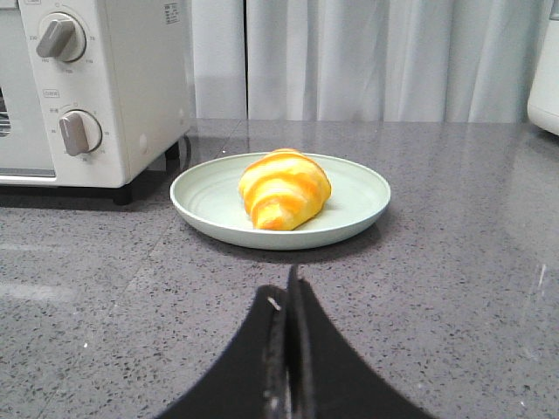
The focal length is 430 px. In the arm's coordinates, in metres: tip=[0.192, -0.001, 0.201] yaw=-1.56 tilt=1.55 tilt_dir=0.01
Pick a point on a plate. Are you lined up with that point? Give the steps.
Plate: at (358, 205)
Spot straight below the gripper: below the picture
Offset right in the picture ≈ 0.068 m
Offset up in the picture ≈ 0.271 m
Picture right, in the arm's axes = (cos(yaw), sin(yaw)) = (cos(-1.56), sin(-1.56)) = (0.011, -1.000)
Picture up, in the arm's axes = (-sin(yaw), cos(yaw)) = (1.000, 0.011)
Move = offset right × picture right + offset up × picture up = 0.068 × (0.011, -1.000) + 0.271 × (1.000, 0.011) = (0.272, -0.065) m
New position = tip + move = (0.192, -0.001) + (0.272, -0.065) = (0.464, -0.066) m
Distance to move = √(0.272² + (-0.065)²) = 0.280 m
Lined up (within 0.02 m)? 0.280 ≥ 0.02, so no
